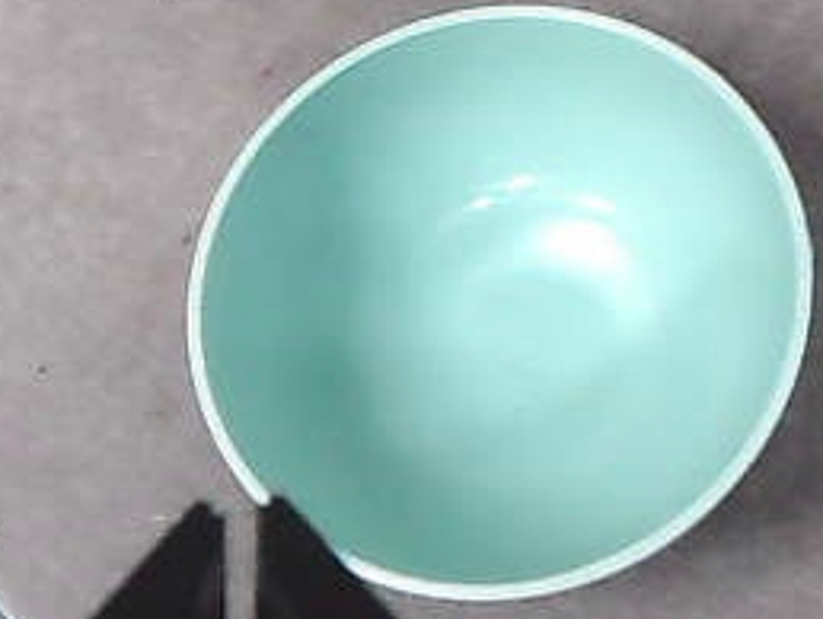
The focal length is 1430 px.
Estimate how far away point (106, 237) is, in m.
0.379
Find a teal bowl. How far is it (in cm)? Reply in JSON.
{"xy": [502, 288], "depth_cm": 32.9}
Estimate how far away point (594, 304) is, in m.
0.321
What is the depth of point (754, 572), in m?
0.290
